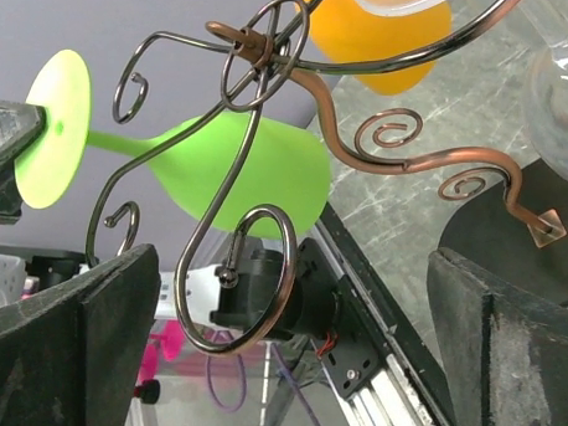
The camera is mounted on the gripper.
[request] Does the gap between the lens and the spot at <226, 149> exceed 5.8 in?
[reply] Yes.
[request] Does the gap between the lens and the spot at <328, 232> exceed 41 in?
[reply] No.
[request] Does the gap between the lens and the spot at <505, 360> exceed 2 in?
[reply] Yes.
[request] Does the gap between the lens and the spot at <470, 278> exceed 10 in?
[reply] No.
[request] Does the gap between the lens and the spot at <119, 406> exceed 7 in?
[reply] No.
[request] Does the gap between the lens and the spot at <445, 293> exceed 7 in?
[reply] No.
